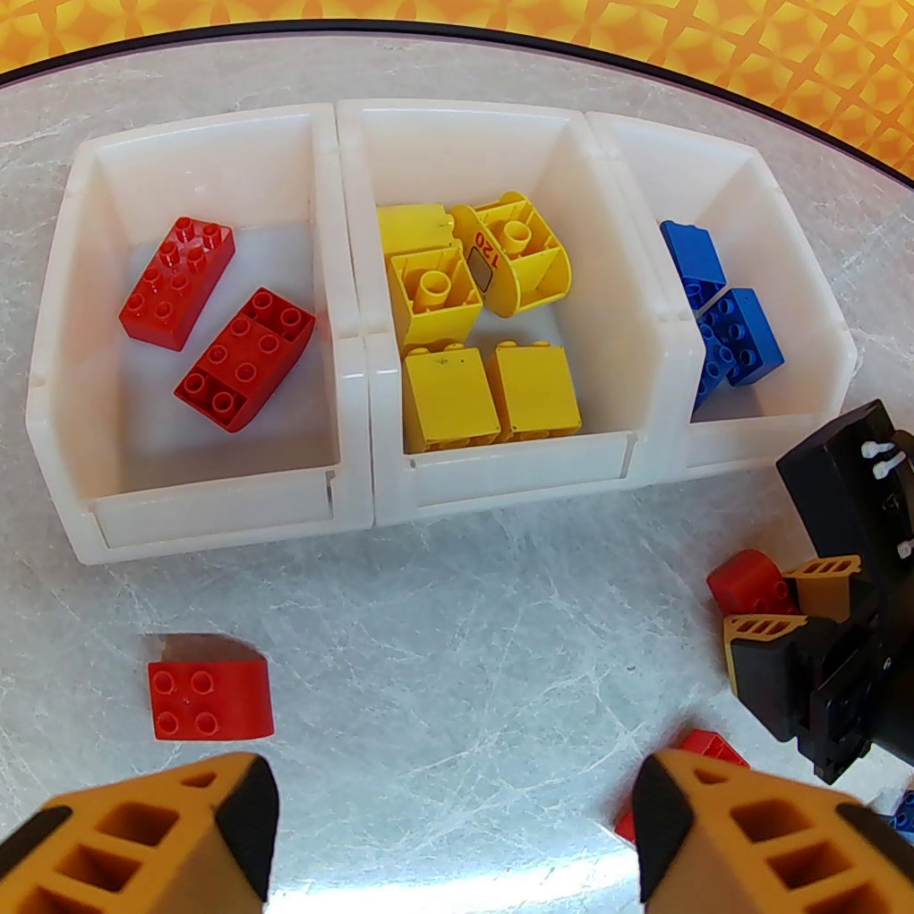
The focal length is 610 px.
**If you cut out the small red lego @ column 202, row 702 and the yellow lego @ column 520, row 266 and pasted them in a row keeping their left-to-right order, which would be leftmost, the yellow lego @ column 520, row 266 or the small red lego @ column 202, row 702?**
the small red lego

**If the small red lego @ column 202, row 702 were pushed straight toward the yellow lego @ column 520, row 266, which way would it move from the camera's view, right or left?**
right

